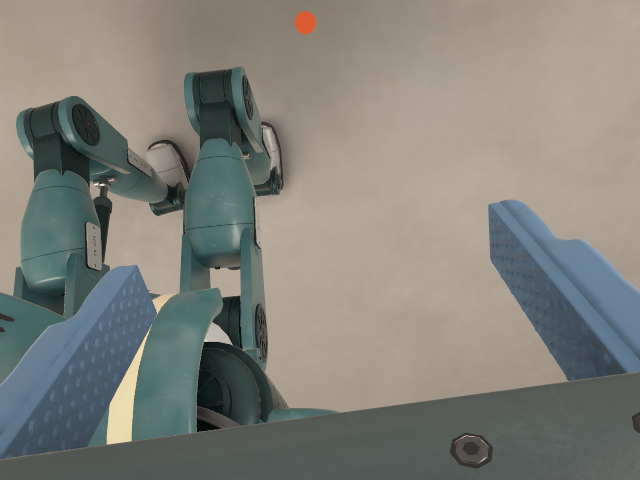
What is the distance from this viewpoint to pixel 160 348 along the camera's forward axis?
243 mm

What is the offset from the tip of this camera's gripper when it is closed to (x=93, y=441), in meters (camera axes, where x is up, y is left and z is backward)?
(-0.086, 0.103, -0.068)

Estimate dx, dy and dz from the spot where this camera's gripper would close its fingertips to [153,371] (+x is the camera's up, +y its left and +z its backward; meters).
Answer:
(-0.058, 0.079, -0.082)

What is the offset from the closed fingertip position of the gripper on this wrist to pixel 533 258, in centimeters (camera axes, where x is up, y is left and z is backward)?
(0.3, -5.3, 4.0)

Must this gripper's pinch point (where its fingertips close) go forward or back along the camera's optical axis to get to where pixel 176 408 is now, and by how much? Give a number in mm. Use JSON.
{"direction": "forward", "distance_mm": 74}

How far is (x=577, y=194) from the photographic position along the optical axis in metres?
1.33

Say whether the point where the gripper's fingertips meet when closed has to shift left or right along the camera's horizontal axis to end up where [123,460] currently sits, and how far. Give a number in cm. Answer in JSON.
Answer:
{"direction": "left", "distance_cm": 2.4}

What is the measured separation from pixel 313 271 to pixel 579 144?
80.7 centimetres

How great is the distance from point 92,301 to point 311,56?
113.6 cm

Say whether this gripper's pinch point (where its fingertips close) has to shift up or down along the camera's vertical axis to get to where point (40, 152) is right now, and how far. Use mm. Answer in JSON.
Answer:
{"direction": "up", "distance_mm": 152}

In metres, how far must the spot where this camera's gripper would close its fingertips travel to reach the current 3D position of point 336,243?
1.24

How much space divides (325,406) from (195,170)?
118.3cm

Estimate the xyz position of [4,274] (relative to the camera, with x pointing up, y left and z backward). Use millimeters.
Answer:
(-104, 950, -1437)

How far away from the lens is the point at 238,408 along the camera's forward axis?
0.858ft

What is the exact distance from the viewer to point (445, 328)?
152.7 centimetres

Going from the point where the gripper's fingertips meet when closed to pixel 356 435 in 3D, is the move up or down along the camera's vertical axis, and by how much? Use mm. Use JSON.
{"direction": "down", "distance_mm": 18}

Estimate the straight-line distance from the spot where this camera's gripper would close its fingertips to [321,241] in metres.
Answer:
1.24

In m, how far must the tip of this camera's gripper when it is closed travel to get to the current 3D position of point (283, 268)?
1.28

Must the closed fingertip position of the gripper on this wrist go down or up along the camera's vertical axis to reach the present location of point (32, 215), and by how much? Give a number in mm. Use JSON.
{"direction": "up", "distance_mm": 45}

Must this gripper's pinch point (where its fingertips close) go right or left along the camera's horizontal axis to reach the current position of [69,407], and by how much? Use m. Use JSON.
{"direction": "left", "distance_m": 0.055}
